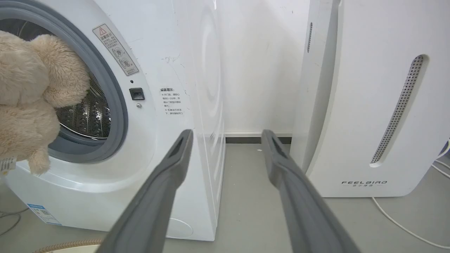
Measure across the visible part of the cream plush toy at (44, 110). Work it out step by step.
Real size ≈ 22.2 cm
Edges: (44, 172), (45, 34)
Apparent size = √((45 - 44)² + (172 - 34)²) = 138 px
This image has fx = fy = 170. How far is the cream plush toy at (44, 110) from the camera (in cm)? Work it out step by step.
Depth = focal length · real size / apparent size = 170 · 22.2 / 138 = 27.3 cm
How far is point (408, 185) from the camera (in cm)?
54.9
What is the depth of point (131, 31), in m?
0.234
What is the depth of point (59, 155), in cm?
40.7
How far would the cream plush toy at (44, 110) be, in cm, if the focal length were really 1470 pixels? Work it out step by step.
Depth = focal length · real size / apparent size = 1470 · 22.2 / 138 = 236.5 cm
